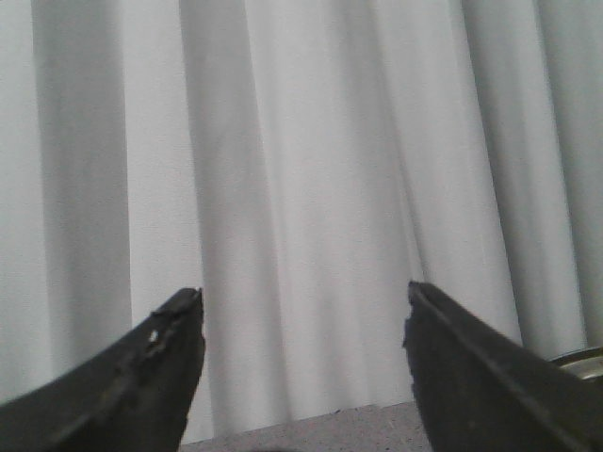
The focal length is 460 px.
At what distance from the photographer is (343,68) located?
59.4 centimetres

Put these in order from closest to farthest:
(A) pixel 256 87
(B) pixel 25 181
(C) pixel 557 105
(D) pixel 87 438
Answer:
(D) pixel 87 438 < (B) pixel 25 181 < (A) pixel 256 87 < (C) pixel 557 105

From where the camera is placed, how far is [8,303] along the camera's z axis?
0.546m

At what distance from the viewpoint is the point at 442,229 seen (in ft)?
2.059

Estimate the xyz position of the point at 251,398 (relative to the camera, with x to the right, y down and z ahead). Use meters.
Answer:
(-0.065, 0.243, 0.591)

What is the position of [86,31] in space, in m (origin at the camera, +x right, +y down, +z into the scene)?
(-0.263, -0.214, 0.572)

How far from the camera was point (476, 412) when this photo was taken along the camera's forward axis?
0.074 metres

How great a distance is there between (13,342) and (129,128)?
0.284 meters

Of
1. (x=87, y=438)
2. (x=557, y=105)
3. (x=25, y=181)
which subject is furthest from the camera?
(x=557, y=105)

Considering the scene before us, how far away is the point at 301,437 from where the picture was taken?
0.549 metres

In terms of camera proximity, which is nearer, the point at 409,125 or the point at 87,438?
the point at 87,438

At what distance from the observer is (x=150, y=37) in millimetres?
566

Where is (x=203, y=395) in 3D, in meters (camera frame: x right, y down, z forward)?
(-0.120, 0.231, 0.574)

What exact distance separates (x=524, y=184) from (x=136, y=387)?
2.190 feet

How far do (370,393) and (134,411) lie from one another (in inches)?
23.16

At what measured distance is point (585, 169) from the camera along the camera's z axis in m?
0.670

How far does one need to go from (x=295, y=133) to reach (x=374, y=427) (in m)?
0.368

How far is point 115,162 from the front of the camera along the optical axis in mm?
574

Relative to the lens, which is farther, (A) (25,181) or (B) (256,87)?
(B) (256,87)

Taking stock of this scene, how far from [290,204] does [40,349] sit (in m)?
0.341

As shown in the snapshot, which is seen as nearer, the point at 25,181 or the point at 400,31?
the point at 25,181

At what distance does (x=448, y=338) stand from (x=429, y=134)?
1.871ft

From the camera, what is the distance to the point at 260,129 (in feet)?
2.014
